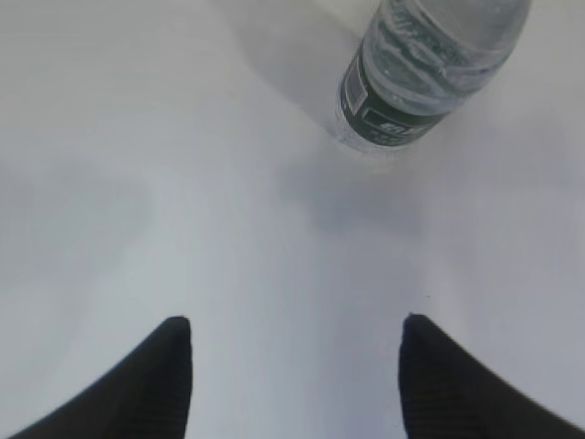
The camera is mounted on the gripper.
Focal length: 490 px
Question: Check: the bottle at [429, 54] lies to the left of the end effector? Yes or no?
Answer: No.

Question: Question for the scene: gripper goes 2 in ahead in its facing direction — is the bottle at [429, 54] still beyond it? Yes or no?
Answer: Yes.

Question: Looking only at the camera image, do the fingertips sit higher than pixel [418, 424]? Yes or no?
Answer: Yes.

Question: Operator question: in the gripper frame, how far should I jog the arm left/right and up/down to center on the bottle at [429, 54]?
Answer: Right 2.0 in; up 2.6 in.

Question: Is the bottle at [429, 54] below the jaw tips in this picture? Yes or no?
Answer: No.

